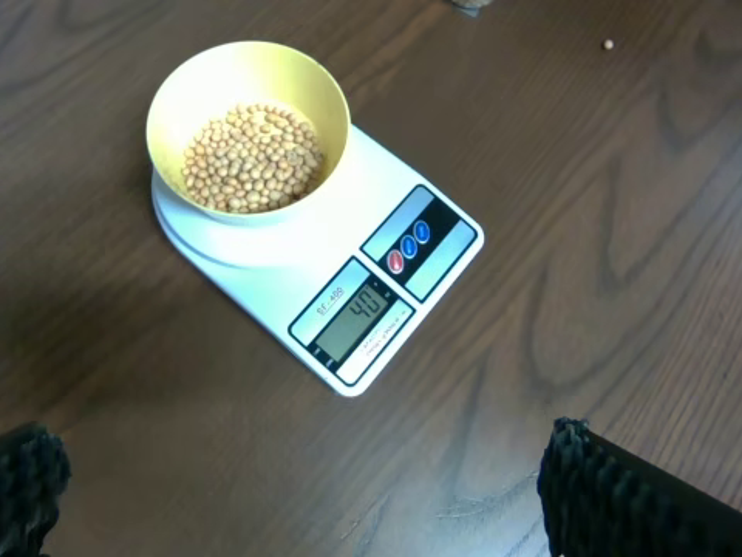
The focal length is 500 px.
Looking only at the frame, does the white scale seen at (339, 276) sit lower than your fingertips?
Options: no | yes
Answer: no
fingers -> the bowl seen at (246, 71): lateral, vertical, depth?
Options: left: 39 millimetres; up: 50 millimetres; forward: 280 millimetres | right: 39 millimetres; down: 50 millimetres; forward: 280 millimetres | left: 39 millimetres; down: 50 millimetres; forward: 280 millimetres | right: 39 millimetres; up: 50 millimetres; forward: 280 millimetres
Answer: left: 39 millimetres; up: 50 millimetres; forward: 280 millimetres
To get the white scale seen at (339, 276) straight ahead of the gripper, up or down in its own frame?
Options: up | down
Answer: down
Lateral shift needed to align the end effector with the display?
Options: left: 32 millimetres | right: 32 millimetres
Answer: right: 32 millimetres
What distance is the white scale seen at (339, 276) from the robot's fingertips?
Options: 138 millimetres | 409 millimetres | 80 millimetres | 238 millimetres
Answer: 238 millimetres
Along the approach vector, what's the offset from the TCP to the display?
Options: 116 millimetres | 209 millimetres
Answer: 209 millimetres
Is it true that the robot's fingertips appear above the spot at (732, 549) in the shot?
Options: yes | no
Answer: yes
